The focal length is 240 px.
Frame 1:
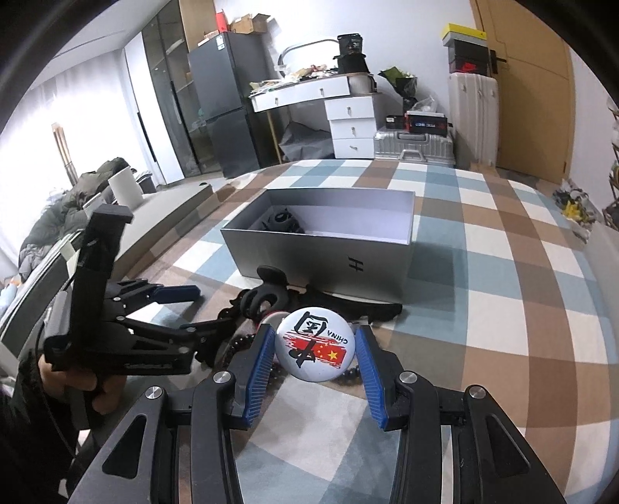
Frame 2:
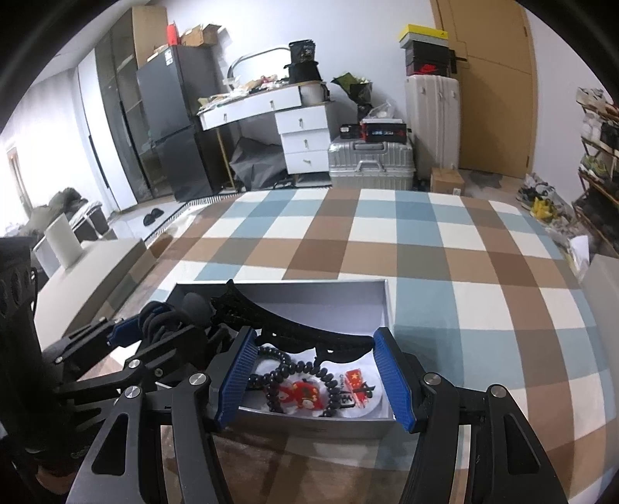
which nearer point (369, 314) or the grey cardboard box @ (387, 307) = the grey cardboard box @ (387, 307)
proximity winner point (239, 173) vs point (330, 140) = point (330, 140)
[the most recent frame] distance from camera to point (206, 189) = 1791 millimetres
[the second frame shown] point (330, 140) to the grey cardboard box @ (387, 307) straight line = 1478 millimetres
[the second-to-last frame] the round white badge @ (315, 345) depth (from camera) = 117 millimetres
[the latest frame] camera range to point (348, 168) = 1220 millimetres
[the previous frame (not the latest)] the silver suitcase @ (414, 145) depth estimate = 1118 millimetres
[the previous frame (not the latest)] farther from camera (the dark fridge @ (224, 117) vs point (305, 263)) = the dark fridge @ (224, 117)
